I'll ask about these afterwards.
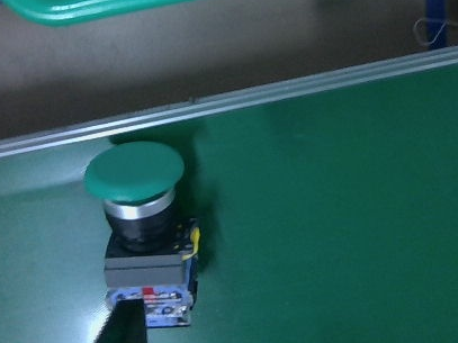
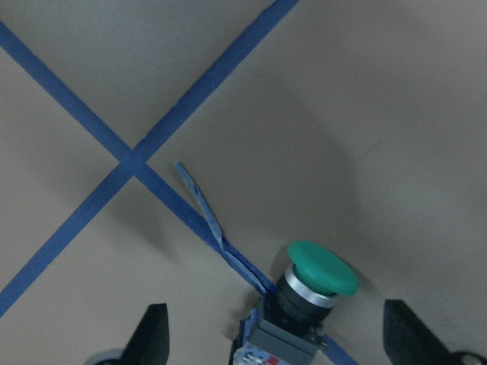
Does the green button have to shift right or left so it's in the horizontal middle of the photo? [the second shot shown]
left

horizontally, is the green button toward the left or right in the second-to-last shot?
left

